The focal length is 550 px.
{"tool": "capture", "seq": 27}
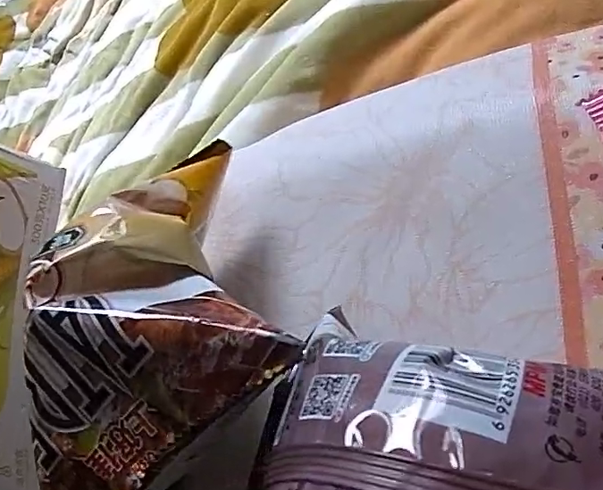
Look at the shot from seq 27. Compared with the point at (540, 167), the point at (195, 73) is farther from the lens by 43cm.
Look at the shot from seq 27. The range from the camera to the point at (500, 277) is 14cm.
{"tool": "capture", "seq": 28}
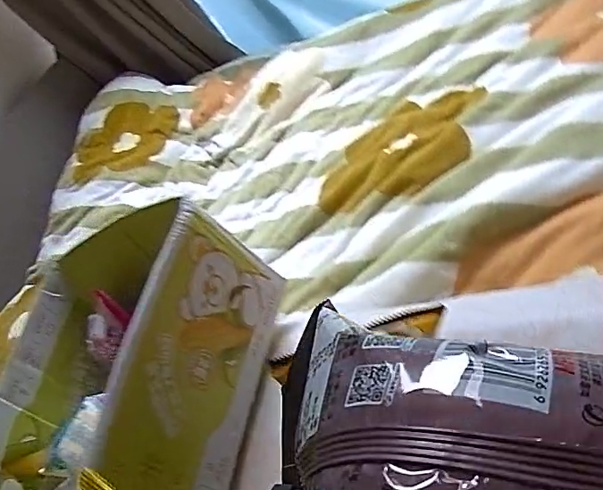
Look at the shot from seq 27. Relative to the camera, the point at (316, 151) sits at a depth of 19cm.
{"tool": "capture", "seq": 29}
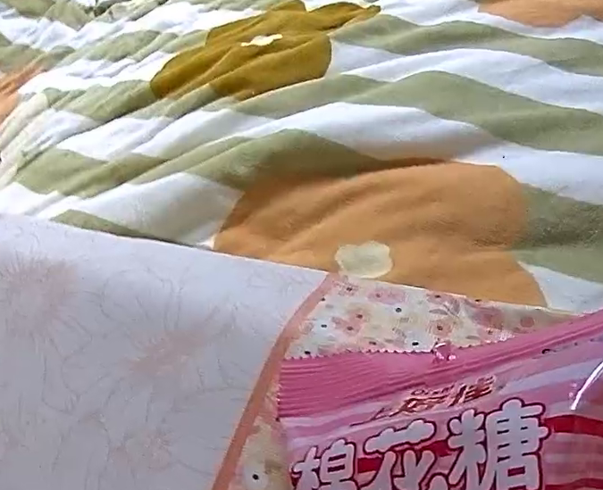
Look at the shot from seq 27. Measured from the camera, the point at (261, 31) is 52cm away.
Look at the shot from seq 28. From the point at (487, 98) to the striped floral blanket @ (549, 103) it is 10cm.
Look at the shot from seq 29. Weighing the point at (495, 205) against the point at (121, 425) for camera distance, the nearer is the point at (121, 425).
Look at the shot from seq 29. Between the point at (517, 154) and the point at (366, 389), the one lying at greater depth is the point at (517, 154).
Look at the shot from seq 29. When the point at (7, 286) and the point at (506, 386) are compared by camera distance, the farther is the point at (7, 286).
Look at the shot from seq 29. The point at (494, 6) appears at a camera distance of 59cm.
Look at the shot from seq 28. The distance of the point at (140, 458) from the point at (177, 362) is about 6cm.
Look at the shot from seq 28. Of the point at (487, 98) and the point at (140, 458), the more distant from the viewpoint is the point at (487, 98).
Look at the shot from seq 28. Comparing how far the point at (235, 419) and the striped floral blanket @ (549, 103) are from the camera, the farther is the striped floral blanket @ (549, 103).
